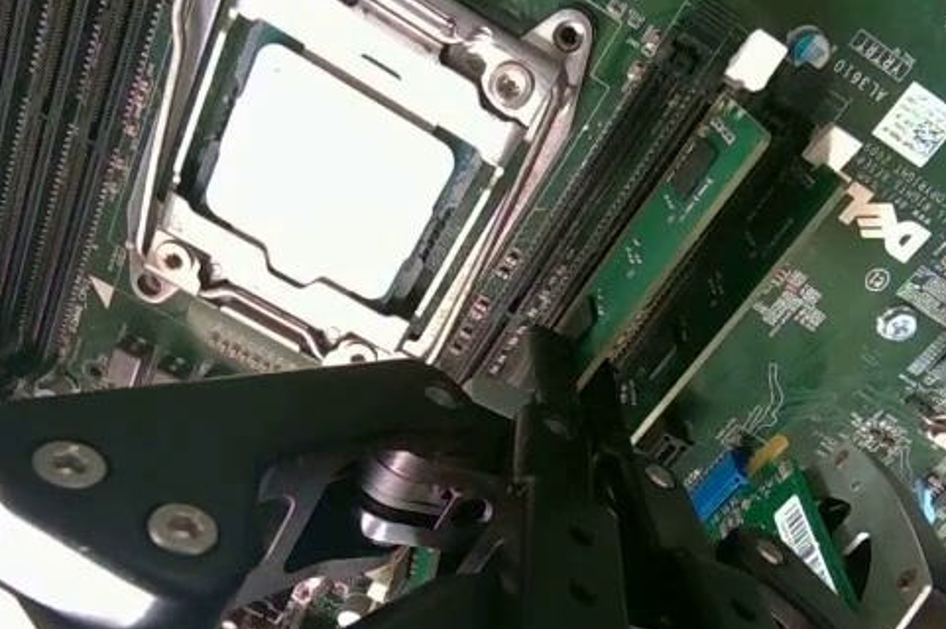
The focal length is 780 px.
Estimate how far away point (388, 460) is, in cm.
11.0
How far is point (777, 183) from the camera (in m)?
0.15
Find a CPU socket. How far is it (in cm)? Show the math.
Location: (356, 140)
Opposite edges: (161, 103), (527, 207)
Apparent size = sqrt((527 - 161)^2 + (207 - 103)^2) = 380 px
Actual size: about 7.8 cm
Distance = focal length * actual size / apparent size = 780 * 7.8 / 380 = 16.0 cm
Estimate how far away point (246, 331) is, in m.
0.19
